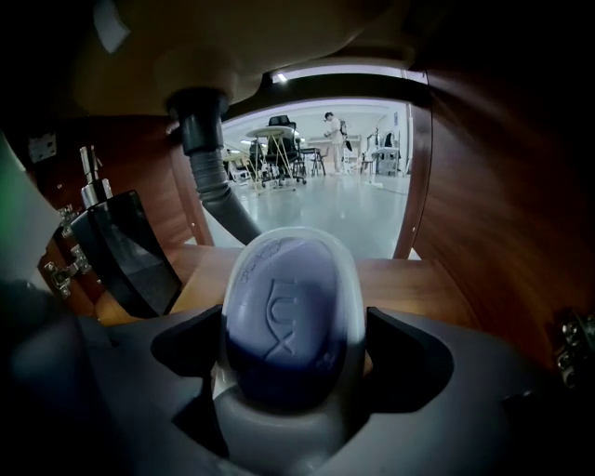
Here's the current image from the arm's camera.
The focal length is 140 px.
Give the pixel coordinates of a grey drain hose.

(215,191)

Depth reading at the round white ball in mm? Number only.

not in frame

